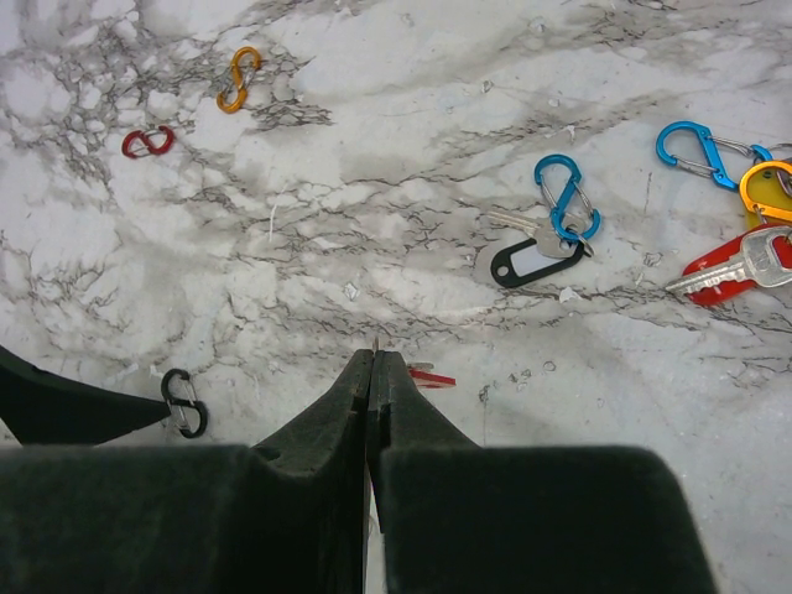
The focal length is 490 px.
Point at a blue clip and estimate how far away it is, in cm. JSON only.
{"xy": [760, 154], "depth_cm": 22.2}
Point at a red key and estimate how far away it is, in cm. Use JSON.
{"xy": [710, 296], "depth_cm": 22.0}
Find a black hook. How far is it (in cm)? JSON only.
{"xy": [196, 405], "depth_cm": 31.8}
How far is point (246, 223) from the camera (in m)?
0.332
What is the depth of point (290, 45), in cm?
35.0
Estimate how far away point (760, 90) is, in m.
0.231
